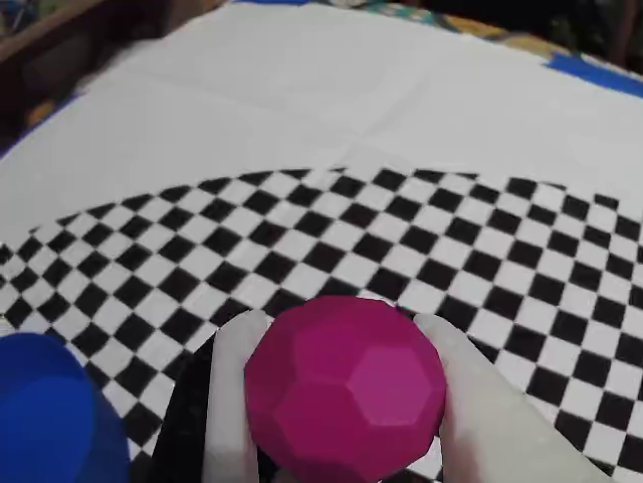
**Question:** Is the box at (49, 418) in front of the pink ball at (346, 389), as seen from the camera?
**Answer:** No

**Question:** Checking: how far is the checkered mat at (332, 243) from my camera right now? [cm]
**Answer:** I'd say 32.6 centimetres.

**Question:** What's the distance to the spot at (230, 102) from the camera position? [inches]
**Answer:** I'd say 17.7 inches.

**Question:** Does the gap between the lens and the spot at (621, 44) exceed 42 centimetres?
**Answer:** Yes

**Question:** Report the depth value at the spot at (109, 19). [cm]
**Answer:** I'd estimate 108.2 centimetres.

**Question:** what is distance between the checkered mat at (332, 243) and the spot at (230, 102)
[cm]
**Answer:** About 19.6 centimetres.

